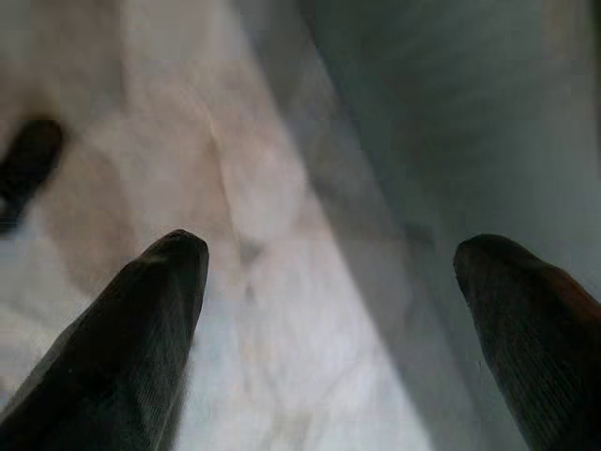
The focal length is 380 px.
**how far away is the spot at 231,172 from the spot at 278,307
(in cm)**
~25.3 cm

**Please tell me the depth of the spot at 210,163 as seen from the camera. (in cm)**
~65.4 cm

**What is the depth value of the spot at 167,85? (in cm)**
~63.4 cm

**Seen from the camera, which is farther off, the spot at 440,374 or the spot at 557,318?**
the spot at 440,374

